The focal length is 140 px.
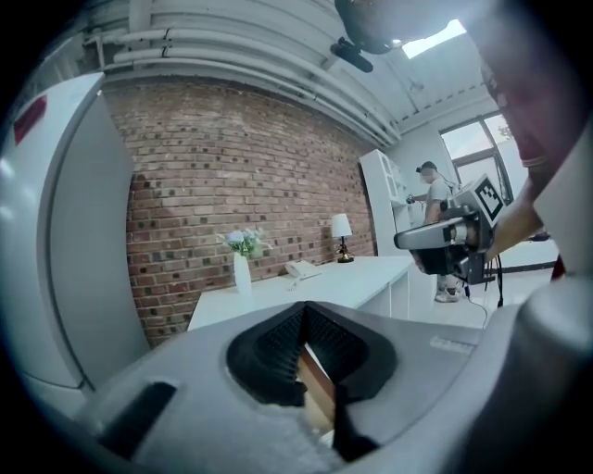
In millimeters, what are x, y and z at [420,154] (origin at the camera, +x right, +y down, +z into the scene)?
(2241, -1495, 1899)

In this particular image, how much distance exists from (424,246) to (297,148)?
4.589ft

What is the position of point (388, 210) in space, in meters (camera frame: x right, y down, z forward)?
(1.062, -0.284, 1.491)

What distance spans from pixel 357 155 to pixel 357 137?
1.623ft

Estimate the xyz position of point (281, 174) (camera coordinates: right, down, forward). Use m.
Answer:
(-0.151, -0.495, 1.096)

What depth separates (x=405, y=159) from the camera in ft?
7.014

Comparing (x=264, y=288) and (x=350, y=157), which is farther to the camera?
(x=350, y=157)

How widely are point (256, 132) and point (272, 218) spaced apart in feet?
2.538

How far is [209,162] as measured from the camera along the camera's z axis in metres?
0.803

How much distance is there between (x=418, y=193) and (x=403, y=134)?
1.257 m

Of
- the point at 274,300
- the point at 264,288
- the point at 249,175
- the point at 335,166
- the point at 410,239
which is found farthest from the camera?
the point at 335,166

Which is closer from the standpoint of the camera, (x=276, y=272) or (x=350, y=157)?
(x=276, y=272)

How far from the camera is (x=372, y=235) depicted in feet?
5.745

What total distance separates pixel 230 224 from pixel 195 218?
22.1 cm

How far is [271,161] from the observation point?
3.488 feet

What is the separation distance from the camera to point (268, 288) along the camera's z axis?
2.343ft

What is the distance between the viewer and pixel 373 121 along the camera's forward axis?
1.741 metres

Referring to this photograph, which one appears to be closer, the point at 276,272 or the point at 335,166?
the point at 276,272

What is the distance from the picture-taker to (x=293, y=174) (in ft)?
3.817

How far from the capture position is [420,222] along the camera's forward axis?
6.159 feet

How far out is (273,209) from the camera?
40.23 inches

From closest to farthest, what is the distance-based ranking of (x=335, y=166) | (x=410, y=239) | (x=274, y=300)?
(x=410, y=239) < (x=274, y=300) < (x=335, y=166)

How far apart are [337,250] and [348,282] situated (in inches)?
27.21
